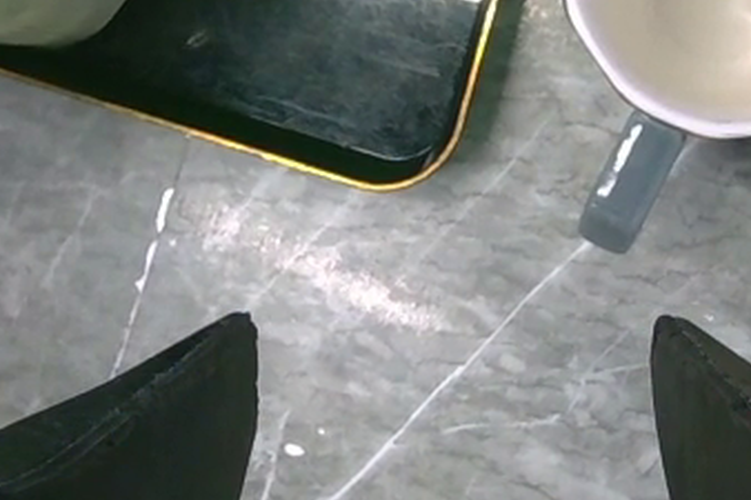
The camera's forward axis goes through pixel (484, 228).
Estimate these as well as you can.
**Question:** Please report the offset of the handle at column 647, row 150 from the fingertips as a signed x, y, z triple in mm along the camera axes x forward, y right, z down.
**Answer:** (62, 45, -38)

